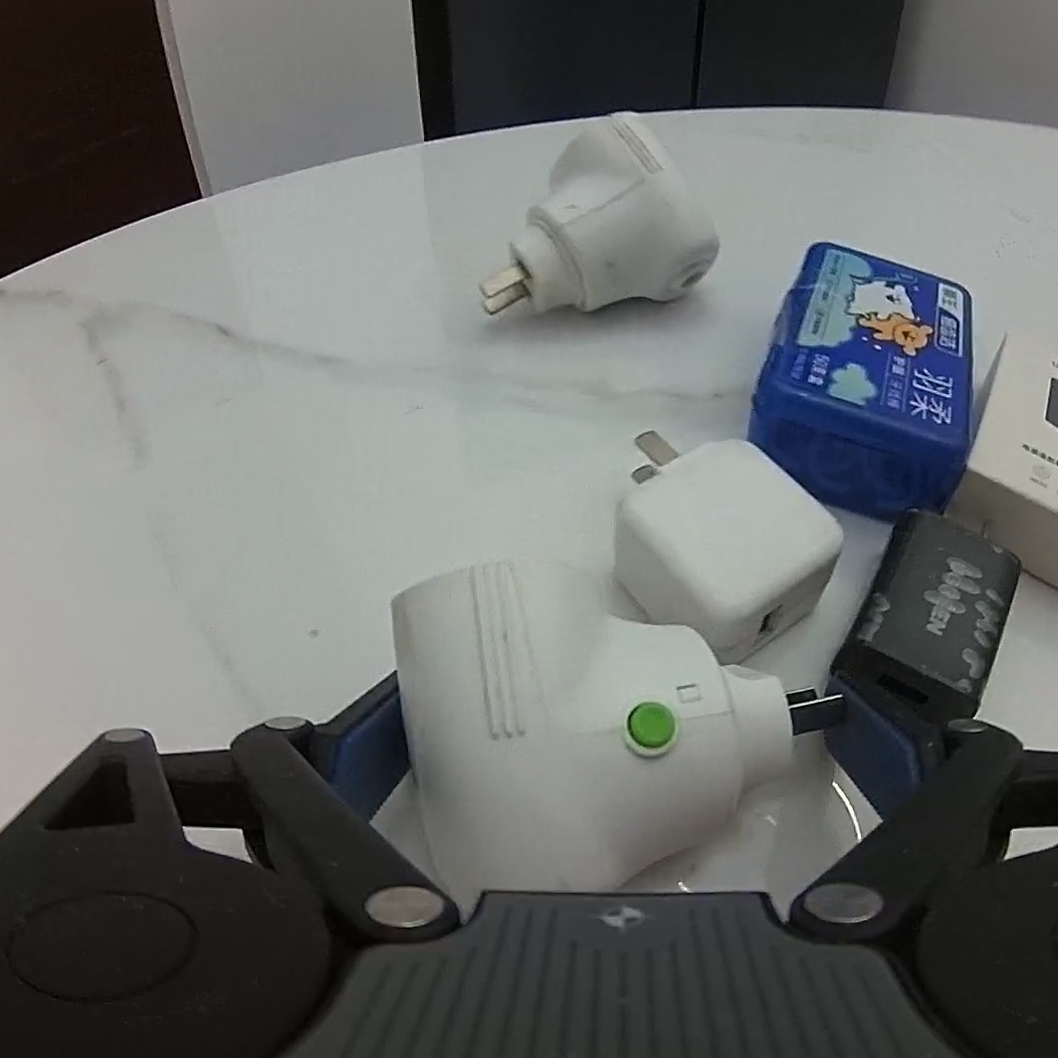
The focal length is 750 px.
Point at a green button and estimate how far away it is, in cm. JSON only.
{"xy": [650, 723], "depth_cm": 11.4}
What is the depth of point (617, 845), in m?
0.113
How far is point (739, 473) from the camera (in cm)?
17.4
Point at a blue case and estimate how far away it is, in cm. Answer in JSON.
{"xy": [866, 381], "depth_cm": 18.8}
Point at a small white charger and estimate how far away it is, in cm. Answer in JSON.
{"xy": [728, 551], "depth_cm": 16.0}
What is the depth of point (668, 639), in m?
0.127
